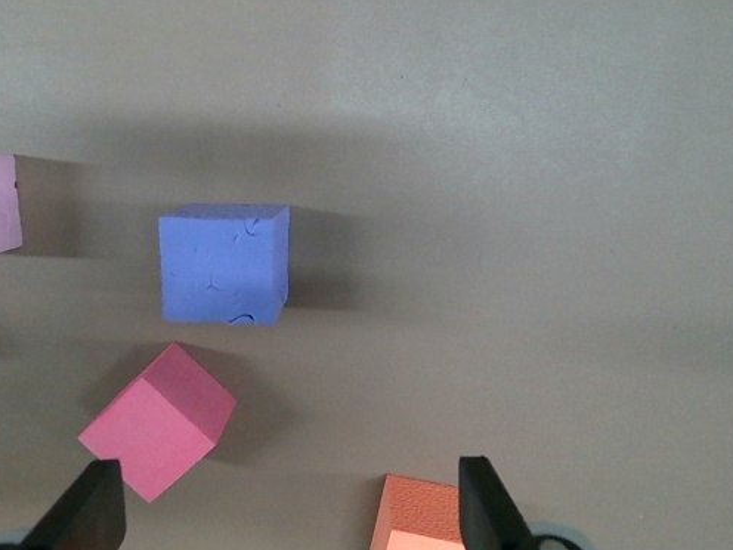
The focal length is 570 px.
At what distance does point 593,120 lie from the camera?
34.4cm

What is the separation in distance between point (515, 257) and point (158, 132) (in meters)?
0.234

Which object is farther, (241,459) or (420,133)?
(241,459)

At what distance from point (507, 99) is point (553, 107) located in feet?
0.090

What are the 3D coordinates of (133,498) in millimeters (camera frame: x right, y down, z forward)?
(-168, 162, 406)

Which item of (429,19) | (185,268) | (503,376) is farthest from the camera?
(503,376)

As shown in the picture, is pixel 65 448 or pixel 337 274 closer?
pixel 337 274

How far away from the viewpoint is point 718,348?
379 millimetres

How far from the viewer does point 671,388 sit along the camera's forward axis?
0.386 m

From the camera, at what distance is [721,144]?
34.8 centimetres

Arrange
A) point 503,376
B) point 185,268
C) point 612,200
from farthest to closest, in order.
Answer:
point 503,376, point 612,200, point 185,268

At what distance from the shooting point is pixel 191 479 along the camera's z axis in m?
0.402

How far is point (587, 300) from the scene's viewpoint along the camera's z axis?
371 mm

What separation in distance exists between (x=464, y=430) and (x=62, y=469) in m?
0.286

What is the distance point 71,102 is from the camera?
0.337 m

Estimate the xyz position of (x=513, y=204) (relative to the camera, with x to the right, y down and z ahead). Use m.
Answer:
(0.090, -0.043, 0.355)

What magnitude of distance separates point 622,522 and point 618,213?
0.713ft

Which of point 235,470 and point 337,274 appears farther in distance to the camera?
point 235,470

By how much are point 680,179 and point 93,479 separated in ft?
1.155

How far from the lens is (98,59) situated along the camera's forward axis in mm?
331

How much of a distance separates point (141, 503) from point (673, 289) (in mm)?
390

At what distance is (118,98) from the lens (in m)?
0.337

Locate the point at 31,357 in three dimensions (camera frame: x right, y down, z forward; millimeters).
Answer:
(-229, 56, 378)
